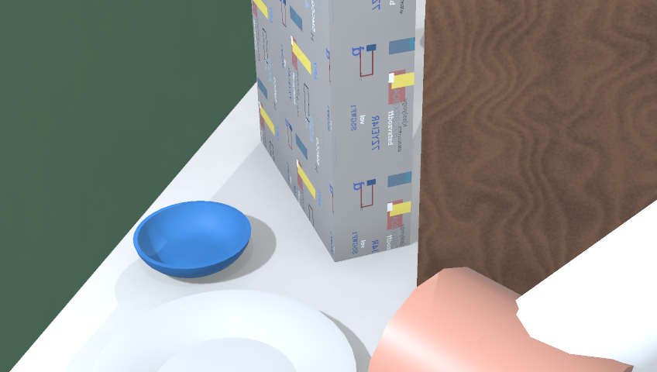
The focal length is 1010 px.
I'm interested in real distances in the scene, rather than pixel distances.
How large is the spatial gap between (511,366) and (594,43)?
275 mm

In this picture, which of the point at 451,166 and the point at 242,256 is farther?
the point at 242,256

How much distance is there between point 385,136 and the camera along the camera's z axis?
0.66 metres

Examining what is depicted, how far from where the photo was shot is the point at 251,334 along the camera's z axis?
0.63 meters

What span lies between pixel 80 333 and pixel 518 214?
0.29m

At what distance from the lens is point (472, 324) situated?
265 mm

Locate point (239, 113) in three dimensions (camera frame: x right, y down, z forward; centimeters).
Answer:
(-7.8, -6.4, 88.9)

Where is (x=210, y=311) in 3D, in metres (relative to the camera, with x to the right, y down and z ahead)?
(-0.075, 0.080, 0.642)

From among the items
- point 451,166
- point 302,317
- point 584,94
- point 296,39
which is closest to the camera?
point 584,94

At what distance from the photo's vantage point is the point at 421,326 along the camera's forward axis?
0.27m

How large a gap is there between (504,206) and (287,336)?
16.6 cm

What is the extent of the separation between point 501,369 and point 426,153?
0.948 feet

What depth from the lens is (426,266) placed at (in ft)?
1.89

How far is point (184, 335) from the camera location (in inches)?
24.78

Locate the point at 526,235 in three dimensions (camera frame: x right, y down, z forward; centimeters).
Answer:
(10.9, 2.7, 55.5)

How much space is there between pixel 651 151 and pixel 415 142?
33.7cm

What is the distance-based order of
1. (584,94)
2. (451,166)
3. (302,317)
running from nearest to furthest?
(584,94)
(451,166)
(302,317)

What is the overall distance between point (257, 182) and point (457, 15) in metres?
0.33

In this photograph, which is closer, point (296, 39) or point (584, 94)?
point (584, 94)

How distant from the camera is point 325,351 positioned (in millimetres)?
608

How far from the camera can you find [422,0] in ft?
3.60

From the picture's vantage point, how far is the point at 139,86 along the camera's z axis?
101.8 cm
